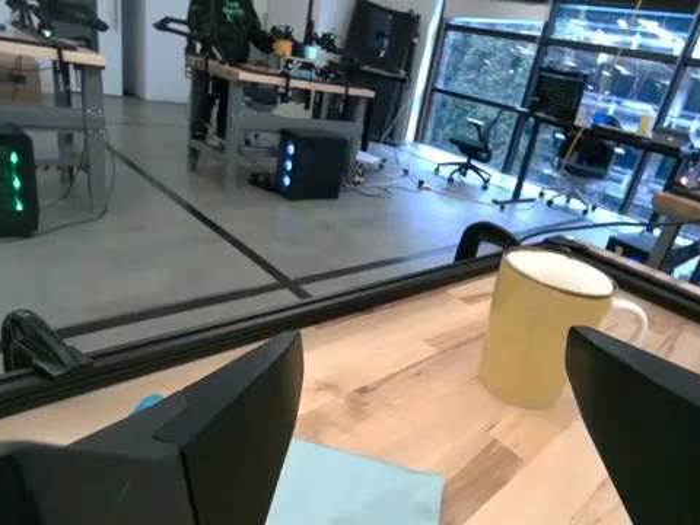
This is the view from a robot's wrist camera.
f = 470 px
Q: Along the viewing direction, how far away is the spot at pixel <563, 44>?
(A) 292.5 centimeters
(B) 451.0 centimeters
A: (B) 451.0 centimeters
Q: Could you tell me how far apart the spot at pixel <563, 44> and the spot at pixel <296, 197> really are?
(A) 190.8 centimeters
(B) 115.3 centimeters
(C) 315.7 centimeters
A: (C) 315.7 centimeters
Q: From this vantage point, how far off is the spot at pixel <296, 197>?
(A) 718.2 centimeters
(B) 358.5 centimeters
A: (B) 358.5 centimeters
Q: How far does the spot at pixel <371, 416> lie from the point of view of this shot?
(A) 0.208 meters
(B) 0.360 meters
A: (B) 0.360 meters
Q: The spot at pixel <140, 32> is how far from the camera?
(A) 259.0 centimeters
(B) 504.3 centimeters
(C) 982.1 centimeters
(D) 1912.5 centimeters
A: (B) 504.3 centimeters
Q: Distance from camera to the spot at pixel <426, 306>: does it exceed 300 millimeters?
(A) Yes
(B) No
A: (A) Yes
